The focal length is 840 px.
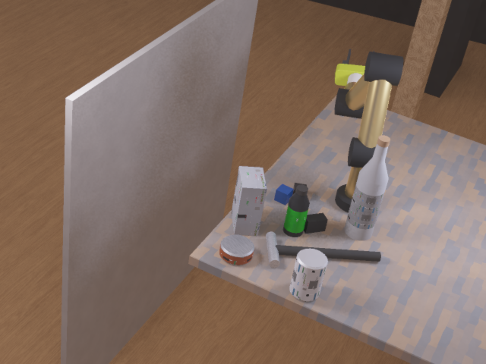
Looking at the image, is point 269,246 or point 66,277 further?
point 66,277

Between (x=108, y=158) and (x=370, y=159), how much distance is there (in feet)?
2.318

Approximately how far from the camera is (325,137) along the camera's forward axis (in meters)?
2.627

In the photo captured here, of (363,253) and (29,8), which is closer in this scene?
(363,253)

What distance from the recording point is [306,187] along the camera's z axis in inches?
84.45

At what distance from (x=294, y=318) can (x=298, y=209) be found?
110.1cm

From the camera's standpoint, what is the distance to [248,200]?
211.1 cm

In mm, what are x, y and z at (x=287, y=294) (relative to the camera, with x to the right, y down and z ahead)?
(107, 271, 2019)

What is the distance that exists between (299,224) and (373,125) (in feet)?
1.075

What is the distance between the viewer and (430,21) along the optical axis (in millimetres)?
4073

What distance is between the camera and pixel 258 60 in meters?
4.820

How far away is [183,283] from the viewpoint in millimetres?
3225

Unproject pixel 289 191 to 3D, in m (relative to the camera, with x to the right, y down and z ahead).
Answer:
(0.128, 0.026, 2.303)

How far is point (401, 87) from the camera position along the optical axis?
14.147ft

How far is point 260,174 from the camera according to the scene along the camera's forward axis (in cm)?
214.2

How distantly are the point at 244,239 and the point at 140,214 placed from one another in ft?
1.995
